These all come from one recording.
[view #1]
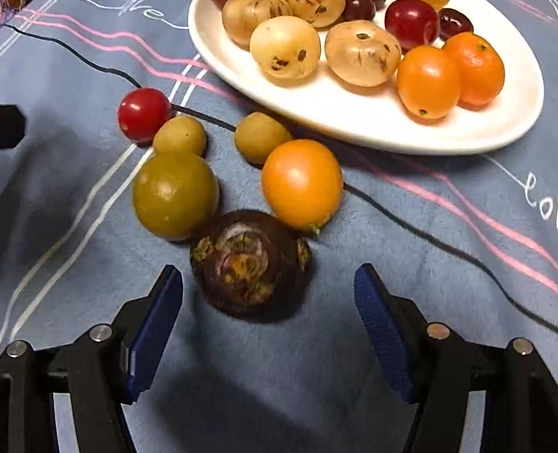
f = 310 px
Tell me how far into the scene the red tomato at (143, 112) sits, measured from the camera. 14.8 centimetres.
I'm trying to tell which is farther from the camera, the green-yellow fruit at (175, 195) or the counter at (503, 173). The counter.
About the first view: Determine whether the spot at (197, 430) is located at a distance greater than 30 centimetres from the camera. No.
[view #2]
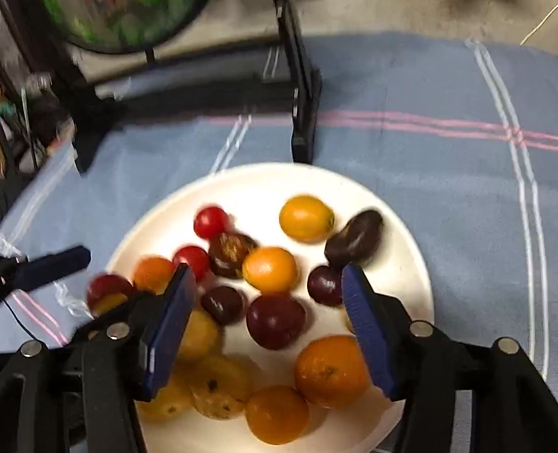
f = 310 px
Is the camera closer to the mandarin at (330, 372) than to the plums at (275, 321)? Yes.
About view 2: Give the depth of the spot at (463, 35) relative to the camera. 68.1 centimetres.
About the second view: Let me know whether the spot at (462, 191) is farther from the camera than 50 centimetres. No.
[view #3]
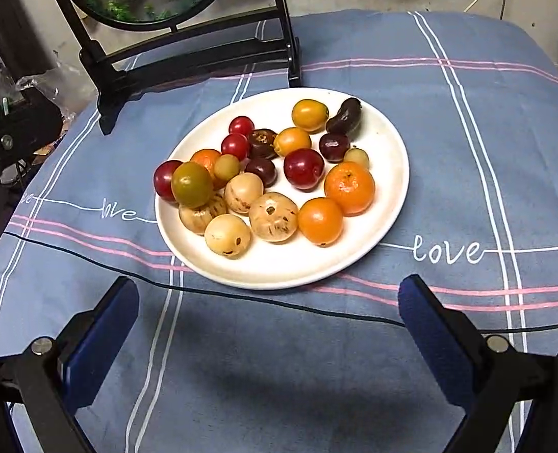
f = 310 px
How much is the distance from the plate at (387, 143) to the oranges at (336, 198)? 9.1 centimetres.
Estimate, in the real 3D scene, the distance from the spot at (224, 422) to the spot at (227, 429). 0.6 centimetres.
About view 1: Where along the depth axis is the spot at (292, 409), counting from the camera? 11.4 centimetres.
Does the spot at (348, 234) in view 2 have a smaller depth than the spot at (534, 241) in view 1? No.
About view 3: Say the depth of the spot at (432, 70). 35.2 centimetres.
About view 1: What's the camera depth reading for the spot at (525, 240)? 13.1 centimetres.
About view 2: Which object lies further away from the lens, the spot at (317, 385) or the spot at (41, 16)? The spot at (41, 16).
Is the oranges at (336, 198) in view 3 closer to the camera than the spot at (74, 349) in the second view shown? No.
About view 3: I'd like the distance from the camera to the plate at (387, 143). 29.5 centimetres.
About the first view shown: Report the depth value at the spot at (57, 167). 15.7 centimetres.
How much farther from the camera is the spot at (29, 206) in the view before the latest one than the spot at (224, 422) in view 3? 16.5 centimetres.
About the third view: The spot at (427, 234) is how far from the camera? 25.7 centimetres.
